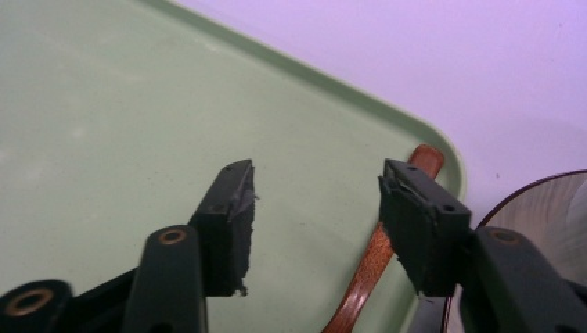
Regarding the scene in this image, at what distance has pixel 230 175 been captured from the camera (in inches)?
3.55

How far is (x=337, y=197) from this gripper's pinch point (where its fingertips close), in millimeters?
49

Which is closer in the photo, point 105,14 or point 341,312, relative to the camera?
point 341,312

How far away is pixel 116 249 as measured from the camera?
148 mm

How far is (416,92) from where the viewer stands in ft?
0.63

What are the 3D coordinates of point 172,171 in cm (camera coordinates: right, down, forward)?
(-6.7, 0.3, 16.7)

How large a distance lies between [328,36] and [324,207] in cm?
12.8

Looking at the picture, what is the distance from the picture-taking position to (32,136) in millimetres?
178

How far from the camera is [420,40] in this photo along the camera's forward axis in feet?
0.69

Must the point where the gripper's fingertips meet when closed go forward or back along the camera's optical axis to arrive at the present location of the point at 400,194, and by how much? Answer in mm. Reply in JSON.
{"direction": "back", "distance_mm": 25}

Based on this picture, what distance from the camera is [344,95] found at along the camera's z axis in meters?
0.18

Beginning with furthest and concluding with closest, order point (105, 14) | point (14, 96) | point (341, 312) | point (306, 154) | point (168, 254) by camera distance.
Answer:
point (105, 14), point (14, 96), point (306, 154), point (341, 312), point (168, 254)

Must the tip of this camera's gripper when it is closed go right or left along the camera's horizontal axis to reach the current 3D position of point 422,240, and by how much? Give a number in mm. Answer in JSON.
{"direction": "right", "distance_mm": 24}

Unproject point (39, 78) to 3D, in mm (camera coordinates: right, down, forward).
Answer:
(-168, -58, 198)

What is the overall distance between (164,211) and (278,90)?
0.10 metres

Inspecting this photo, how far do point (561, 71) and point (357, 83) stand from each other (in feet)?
0.45

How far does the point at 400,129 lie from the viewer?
173mm

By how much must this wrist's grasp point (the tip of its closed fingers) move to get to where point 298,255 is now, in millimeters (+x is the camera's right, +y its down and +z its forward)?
(-6, 37, 33)

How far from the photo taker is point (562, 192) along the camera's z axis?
0.13 m

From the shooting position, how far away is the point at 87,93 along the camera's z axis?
0.19 metres

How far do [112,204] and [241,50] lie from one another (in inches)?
4.87

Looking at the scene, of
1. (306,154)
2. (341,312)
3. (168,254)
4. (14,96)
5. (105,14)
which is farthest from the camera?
(105,14)

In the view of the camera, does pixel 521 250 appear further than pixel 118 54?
No

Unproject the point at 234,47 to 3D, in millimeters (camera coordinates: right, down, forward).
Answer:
(-40, -80, 204)

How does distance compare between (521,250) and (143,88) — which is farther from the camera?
(143,88)

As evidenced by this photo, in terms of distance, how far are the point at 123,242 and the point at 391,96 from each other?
0.569ft

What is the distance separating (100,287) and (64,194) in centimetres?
13.2
